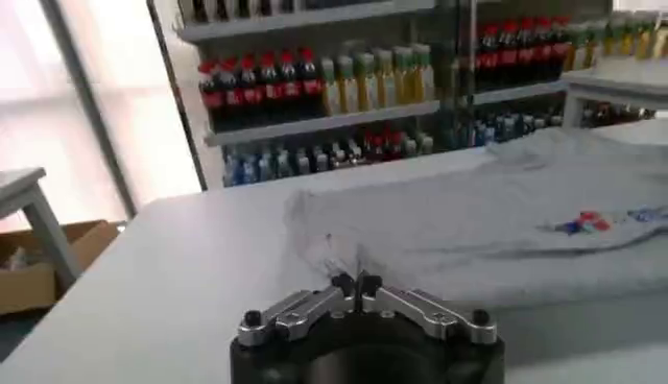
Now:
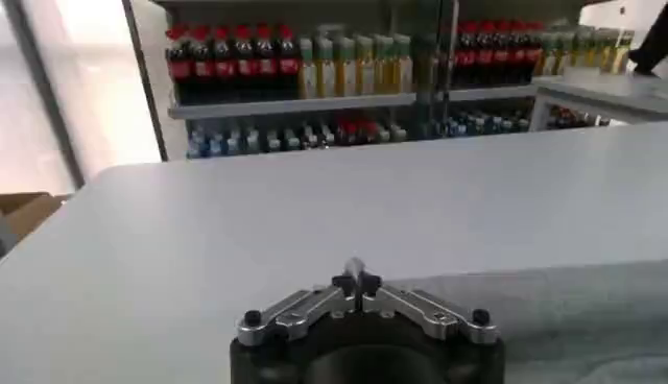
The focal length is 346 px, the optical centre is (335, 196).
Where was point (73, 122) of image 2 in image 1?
[123, 155]
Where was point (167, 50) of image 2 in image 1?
[200, 83]
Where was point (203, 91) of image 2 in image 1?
[234, 118]
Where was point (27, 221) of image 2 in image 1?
[89, 248]
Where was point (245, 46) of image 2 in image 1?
[270, 72]
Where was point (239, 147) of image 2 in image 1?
[270, 167]
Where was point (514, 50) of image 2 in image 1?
[539, 47]
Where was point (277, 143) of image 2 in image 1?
[305, 160]
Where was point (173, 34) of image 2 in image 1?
[205, 68]
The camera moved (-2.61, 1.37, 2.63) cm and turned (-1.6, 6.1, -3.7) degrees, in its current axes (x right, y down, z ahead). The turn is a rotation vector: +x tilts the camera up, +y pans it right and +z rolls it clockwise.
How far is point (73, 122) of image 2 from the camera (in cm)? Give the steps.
In image 1: (123, 155)
Lens distortion: small
With the camera's turn undone = (123, 155) rotated by (1.6, -6.1, 3.7) degrees = (71, 126)
Parallax in y = 126 - 122 = 4 px, too small to triangulate
Estimated depth ~ 167.3 cm
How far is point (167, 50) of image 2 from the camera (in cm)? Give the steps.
In image 1: (200, 83)
Lens distortion: small
With the camera's turn undone = (200, 83) rotated by (1.6, -6.1, 3.7) degrees = (162, 56)
Parallax in y = 56 - 50 = 6 px, too small to triangulate
Estimated depth ~ 112.2 cm
